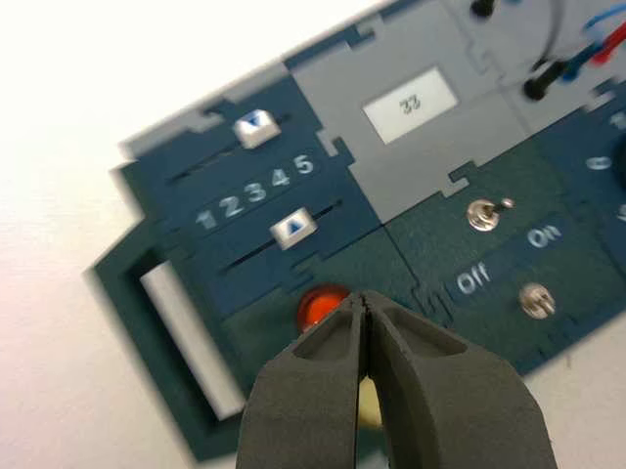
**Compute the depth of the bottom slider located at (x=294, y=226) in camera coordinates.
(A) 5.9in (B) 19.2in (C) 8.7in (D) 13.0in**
(C) 8.7in

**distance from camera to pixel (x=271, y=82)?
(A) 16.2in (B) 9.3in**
(B) 9.3in

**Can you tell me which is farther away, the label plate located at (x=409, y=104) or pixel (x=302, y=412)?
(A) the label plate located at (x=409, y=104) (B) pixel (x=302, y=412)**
(A) the label plate located at (x=409, y=104)

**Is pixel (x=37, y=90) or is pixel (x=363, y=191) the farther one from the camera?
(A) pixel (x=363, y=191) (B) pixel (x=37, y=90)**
(B) pixel (x=37, y=90)

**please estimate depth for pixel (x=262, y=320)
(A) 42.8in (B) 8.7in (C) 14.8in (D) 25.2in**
(B) 8.7in

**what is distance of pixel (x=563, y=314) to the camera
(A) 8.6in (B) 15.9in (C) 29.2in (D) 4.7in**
(A) 8.6in

